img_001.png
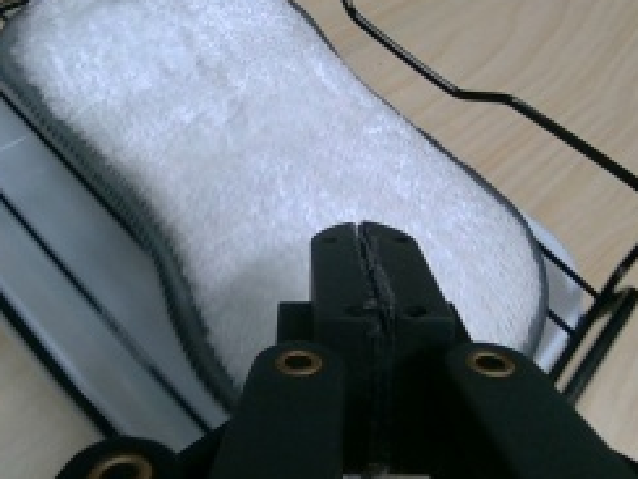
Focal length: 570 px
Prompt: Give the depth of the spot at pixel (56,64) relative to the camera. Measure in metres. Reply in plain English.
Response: Along the camera's viewing axis, the spot at pixel (56,64) is 0.142 metres out.

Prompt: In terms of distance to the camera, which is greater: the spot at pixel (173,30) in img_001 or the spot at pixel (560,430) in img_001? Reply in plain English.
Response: Between the spot at pixel (173,30) in img_001 and the spot at pixel (560,430) in img_001, the greater distance from the camera belongs to the spot at pixel (173,30) in img_001.

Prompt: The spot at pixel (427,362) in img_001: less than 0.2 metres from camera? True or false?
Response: True

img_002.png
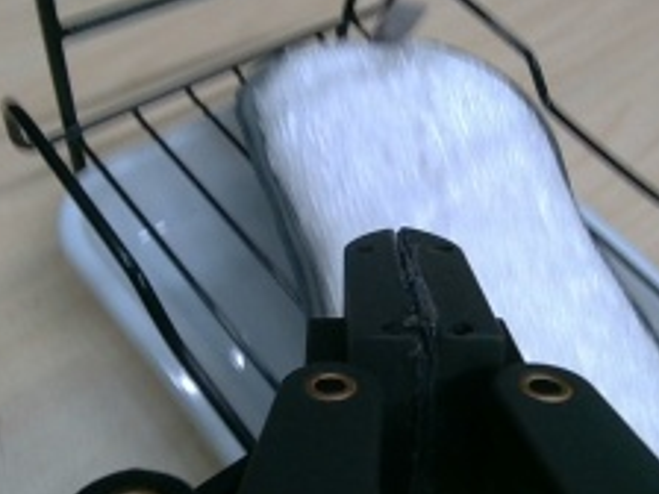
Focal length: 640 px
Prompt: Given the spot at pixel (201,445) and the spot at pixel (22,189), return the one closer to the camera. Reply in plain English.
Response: Weighing the spot at pixel (201,445) against the spot at pixel (22,189) for camera distance, the nearer is the spot at pixel (201,445).

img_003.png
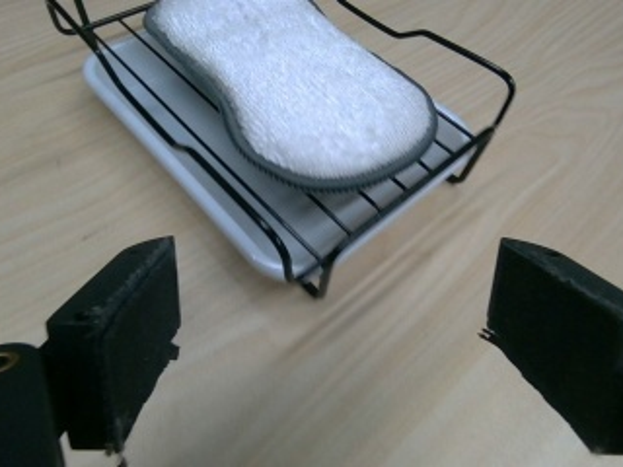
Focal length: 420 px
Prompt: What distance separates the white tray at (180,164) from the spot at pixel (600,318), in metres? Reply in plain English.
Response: Measured in 3D, the distance from the white tray at (180,164) to the spot at pixel (600,318) is 0.174 metres.

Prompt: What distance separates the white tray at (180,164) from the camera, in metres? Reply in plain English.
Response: The photo places the white tray at (180,164) at a depth of 0.198 metres.

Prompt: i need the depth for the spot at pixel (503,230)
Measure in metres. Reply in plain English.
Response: The camera's distance to the spot at pixel (503,230) comes out to 0.223 metres.

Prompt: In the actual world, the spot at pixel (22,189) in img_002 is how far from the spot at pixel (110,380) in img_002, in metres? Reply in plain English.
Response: The straight-line distance between the spot at pixel (22,189) in img_002 and the spot at pixel (110,380) in img_002 is 0.071 metres.

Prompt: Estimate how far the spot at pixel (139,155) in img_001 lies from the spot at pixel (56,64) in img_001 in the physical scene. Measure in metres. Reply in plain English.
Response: The Euclidean distance from the spot at pixel (56,64) in img_001 to the spot at pixel (139,155) in img_001 measures 0.035 metres.

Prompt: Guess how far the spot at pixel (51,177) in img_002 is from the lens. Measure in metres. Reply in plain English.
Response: The camera is separated from the spot at pixel (51,177) in img_002 by 0.204 metres.

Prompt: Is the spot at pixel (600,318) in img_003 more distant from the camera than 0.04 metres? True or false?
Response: True

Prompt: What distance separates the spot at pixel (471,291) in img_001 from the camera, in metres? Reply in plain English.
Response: The spot at pixel (471,291) in img_001 sits 0.124 metres from the camera.

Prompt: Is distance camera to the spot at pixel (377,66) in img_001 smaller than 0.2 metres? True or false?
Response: False

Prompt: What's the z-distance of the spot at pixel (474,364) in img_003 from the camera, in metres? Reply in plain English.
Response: The camera is separated from the spot at pixel (474,364) in img_003 by 0.182 metres.

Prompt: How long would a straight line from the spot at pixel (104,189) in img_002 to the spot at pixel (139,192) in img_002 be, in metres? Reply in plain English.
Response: The segment joining the spot at pixel (104,189) in img_002 and the spot at pixel (139,192) in img_002 has a length of 0.010 metres.

